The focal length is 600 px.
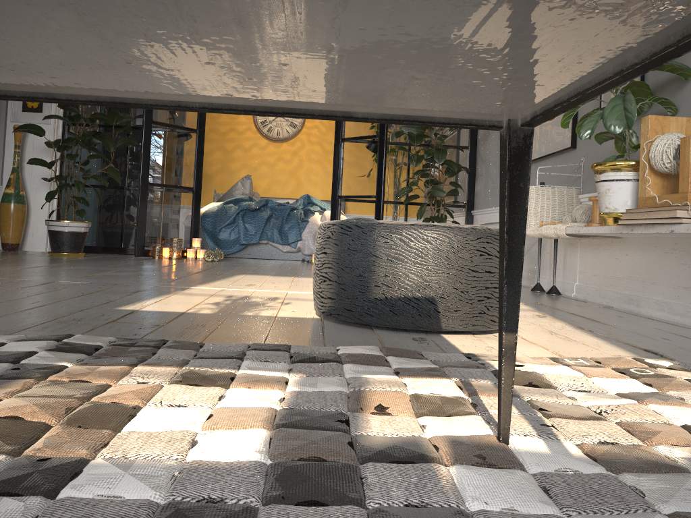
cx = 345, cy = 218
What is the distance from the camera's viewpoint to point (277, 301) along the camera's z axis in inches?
98.8

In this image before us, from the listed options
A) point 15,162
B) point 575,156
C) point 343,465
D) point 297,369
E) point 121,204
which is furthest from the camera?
point 121,204

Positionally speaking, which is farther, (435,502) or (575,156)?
(575,156)

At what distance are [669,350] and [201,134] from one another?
474cm

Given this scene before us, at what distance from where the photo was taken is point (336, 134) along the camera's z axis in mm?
5810

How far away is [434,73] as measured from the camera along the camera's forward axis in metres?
0.60

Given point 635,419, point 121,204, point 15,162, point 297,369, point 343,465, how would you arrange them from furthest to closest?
point 121,204
point 15,162
point 297,369
point 635,419
point 343,465

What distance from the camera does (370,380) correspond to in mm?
1108

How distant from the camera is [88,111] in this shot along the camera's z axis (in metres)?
5.70

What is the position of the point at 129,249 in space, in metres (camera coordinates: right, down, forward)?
(-2.06, 0.30, 5.67)

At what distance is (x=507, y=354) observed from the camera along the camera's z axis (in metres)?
0.80

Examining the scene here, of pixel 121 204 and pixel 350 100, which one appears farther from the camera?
pixel 121 204

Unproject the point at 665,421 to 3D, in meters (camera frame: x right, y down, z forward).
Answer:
(0.51, 0.32, 0.95)

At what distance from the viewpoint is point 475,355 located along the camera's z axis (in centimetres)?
142

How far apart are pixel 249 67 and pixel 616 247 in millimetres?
2878

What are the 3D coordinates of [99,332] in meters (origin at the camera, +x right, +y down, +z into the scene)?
(-0.65, 0.30, 1.58)

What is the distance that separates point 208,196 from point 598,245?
6.10 metres

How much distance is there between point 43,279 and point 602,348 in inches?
98.6

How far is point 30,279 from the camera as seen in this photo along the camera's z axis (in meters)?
2.87

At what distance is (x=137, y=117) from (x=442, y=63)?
5627 mm

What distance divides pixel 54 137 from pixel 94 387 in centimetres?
523

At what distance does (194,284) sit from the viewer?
10.0 feet

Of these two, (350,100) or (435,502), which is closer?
(435,502)
